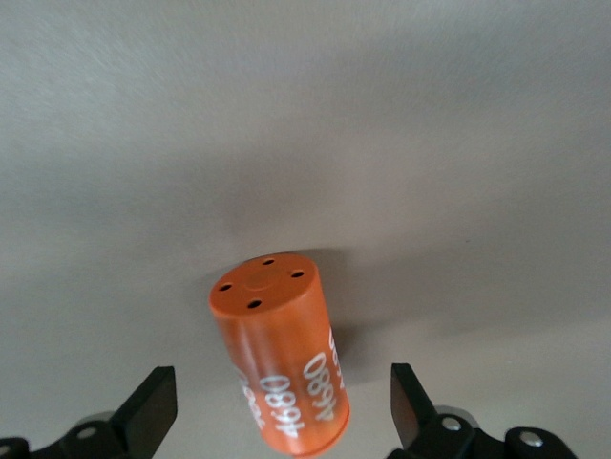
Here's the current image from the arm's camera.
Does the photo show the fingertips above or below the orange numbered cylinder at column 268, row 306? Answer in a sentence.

The fingertips appear below the orange numbered cylinder at column 268, row 306 in the photo.

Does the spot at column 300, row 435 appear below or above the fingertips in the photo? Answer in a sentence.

In the photo, the spot at column 300, row 435 is below the fingertips.

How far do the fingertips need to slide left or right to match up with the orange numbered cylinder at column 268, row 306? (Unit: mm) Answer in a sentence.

In the left-right direction, the orange numbered cylinder is displaced from the claw by 4 mm to the left.

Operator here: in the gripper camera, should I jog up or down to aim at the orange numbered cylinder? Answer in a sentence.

To point right at the orange numbered cylinder, the image-frame shift for the gripper is up.

